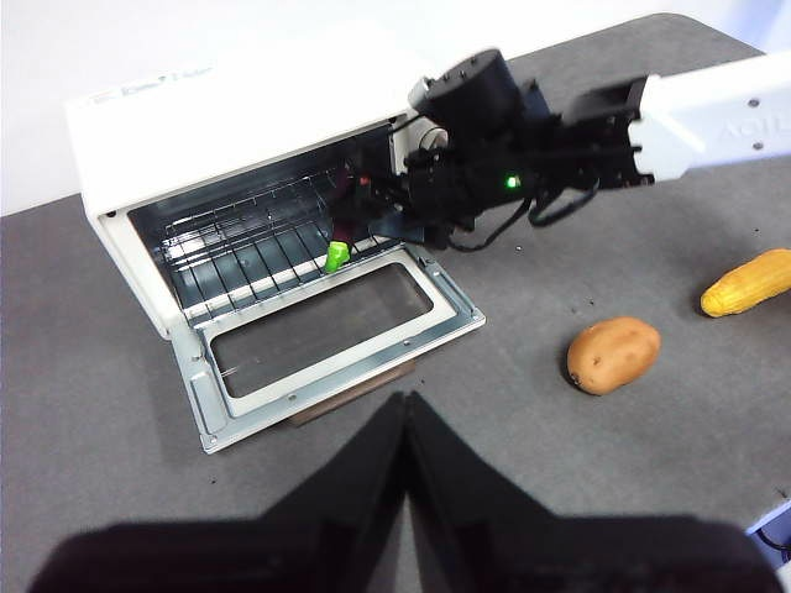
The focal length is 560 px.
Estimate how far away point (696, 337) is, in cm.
59.1
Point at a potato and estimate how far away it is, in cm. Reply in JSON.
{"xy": [611, 352], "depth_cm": 52.1}
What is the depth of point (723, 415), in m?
0.53
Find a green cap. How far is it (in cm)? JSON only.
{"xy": [339, 250], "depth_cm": 56.1}
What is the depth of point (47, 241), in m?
0.75
